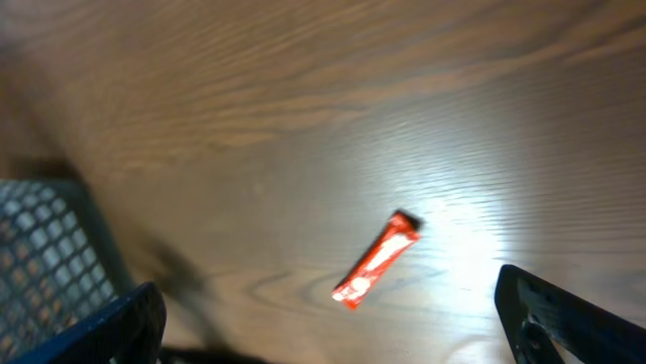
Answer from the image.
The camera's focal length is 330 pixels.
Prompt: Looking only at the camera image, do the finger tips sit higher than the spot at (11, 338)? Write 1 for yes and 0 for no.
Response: 1.

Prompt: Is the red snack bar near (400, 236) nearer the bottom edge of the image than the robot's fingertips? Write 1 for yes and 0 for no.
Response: 0.

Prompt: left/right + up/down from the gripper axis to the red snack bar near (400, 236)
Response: 8.0 cm to the right, 11.8 cm down.

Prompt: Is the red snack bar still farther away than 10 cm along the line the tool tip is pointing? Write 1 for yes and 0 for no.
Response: 1

